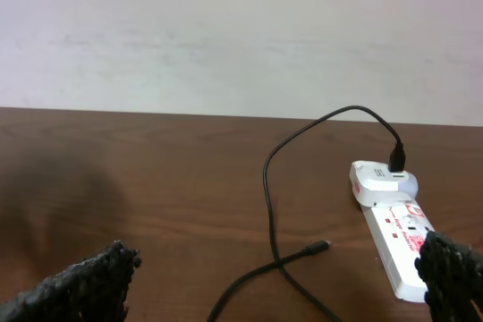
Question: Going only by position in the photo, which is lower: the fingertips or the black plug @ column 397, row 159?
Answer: the fingertips

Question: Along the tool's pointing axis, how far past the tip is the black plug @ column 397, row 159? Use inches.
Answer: 9.2 inches

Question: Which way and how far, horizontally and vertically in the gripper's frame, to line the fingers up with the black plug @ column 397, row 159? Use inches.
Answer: right by 5.9 inches; down by 2.7 inches

